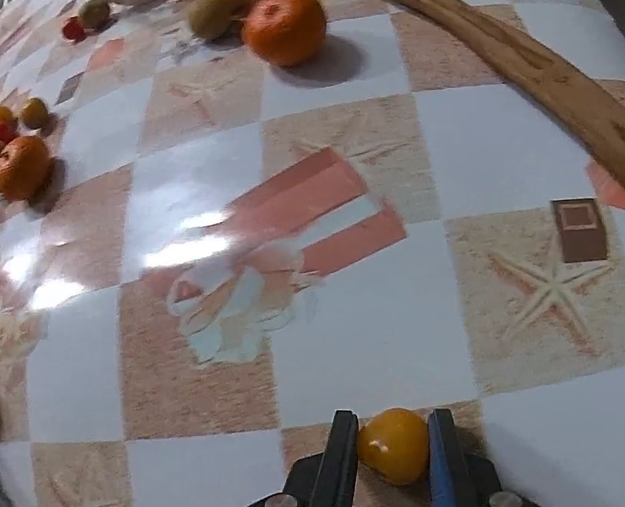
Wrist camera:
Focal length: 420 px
Prompt: What distance is the point at column 335, row 363 from the camera at in centimeters? Return JSON.
Response: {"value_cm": 13.3}

Prompt: I wonder if the point at column 426, row 121 is further away from the camera than the point at column 189, row 106. Return JSON.
Response: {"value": false}

Prompt: how far away is the point at column 574, row 200 from the camera in this shot
Give it in centimeters. Return JSON.
Response: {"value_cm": 13.4}

Prompt: How far is the point at column 580, row 246 from where the picture was taken in centimeters? Return JSON.
Response: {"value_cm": 12.7}

